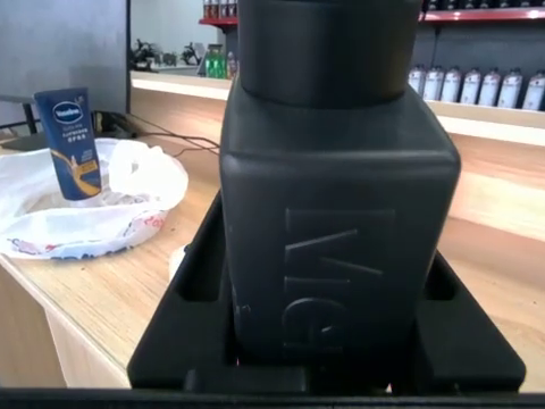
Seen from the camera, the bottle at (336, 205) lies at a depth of 57 millimeters.
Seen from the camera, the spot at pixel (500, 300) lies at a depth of 373 millimeters.
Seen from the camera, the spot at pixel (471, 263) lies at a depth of 434 millimeters.
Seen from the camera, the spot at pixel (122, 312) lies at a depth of 381 millimeters.
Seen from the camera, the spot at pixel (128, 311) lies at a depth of 382 millimeters.
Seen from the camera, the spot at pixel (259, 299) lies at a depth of 69 millimeters.
